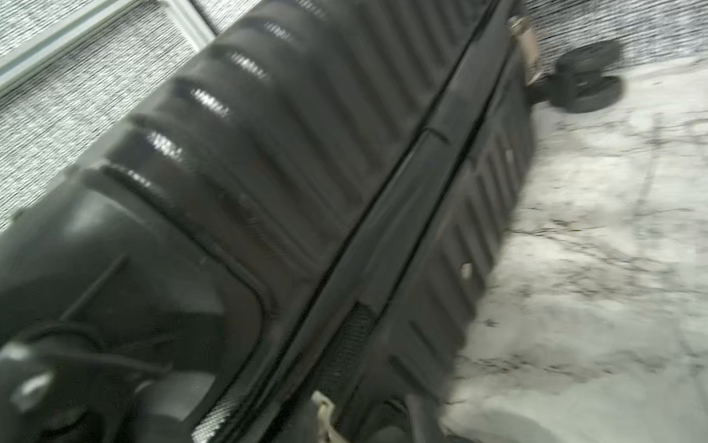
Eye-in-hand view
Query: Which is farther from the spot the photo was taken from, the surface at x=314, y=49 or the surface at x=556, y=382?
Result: The surface at x=556, y=382.
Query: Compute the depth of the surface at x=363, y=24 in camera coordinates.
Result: 14.8 cm.
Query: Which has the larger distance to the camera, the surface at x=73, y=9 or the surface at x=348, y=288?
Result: The surface at x=73, y=9.
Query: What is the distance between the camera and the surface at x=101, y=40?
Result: 66.4 cm.
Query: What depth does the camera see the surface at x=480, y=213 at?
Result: 22.0 cm.
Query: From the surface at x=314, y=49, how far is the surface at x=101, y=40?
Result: 75.4 cm.
